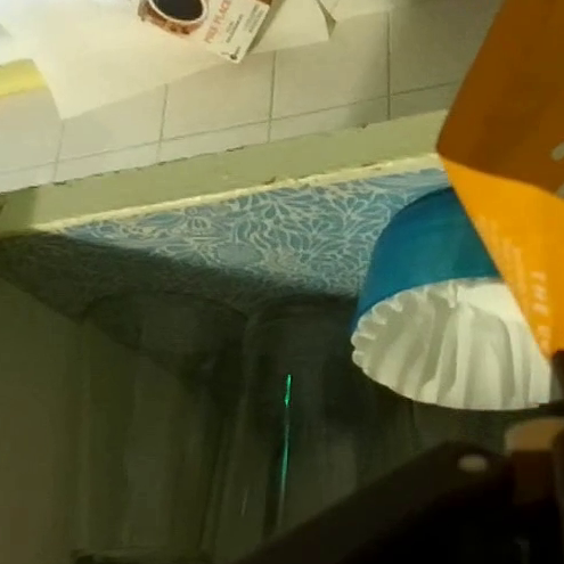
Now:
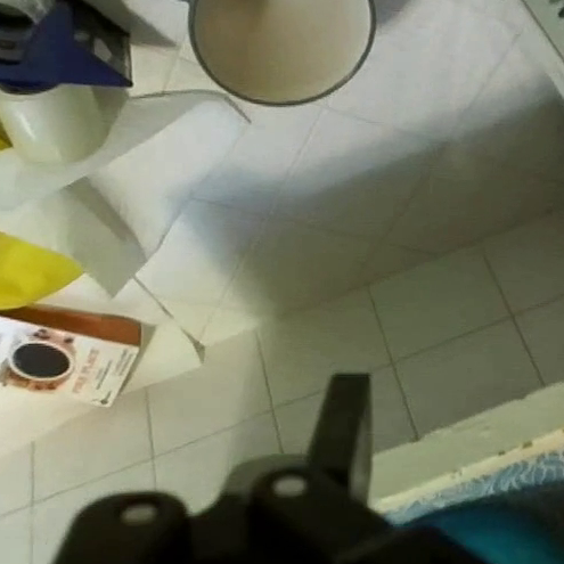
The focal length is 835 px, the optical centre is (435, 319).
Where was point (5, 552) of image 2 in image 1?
hidden
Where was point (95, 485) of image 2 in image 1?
[214, 136]
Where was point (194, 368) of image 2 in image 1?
[321, 41]
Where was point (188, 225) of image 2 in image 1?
out of view
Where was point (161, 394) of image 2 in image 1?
[287, 61]
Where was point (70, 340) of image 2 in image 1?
out of view
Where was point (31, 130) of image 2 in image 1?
out of view
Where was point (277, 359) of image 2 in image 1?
[403, 46]
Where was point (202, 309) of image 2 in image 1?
out of view
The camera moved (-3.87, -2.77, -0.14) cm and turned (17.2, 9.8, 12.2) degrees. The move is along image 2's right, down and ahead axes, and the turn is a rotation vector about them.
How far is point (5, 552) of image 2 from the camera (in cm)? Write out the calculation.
Same point in image 1: hidden, so can't triangulate
Depth by eye ≈ 69.3 cm
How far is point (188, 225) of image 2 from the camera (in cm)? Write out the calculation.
Same point in image 1: out of view, so can't triangulate
Depth by eye ≈ 65.3 cm
